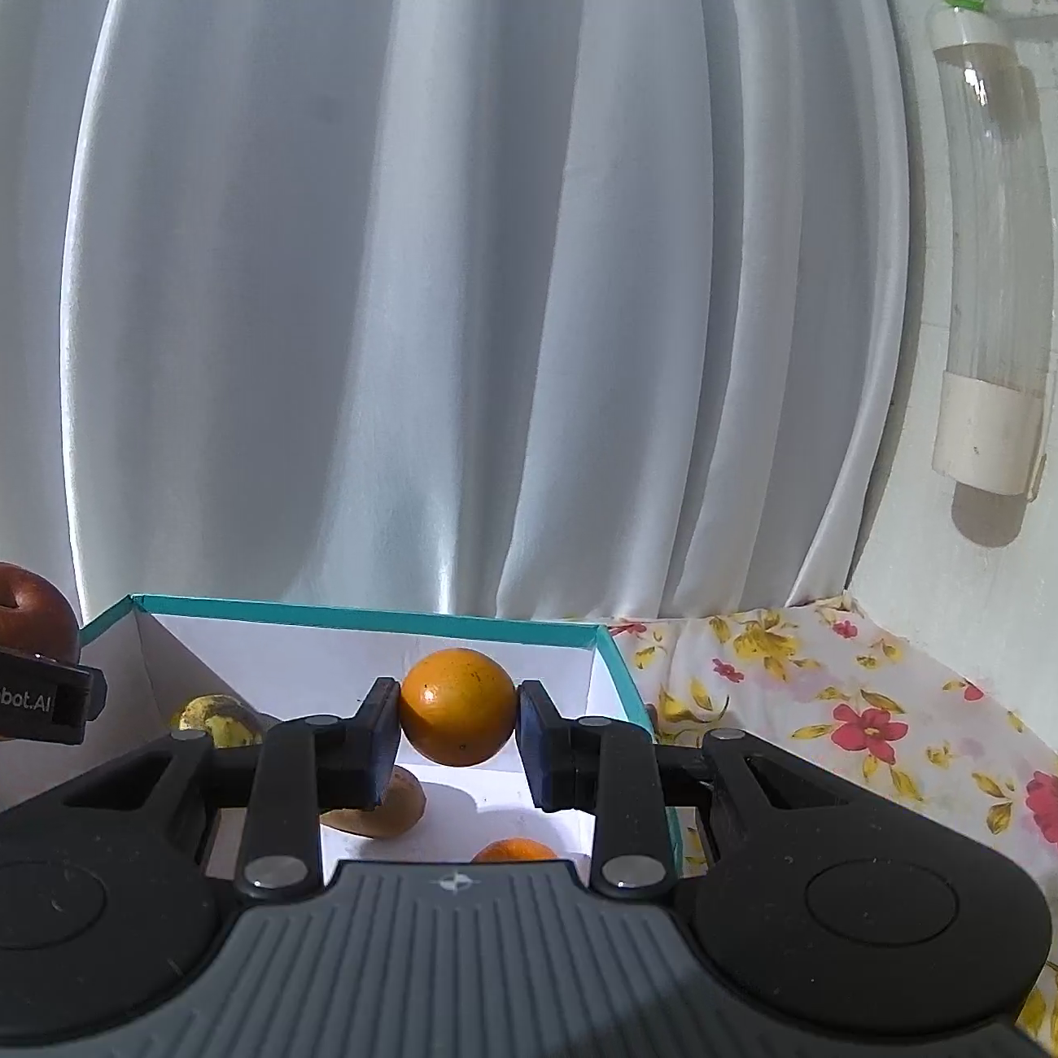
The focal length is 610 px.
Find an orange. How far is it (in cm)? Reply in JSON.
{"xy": [457, 706], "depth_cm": 12.1}
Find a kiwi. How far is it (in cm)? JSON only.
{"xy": [399, 813], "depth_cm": 28.8}
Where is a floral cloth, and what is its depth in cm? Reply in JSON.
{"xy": [824, 684], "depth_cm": 42.3}
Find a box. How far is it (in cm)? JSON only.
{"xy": [163, 652], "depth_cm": 34.3}
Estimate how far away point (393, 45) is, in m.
0.307
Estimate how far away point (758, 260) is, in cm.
38.5
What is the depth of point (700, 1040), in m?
0.033
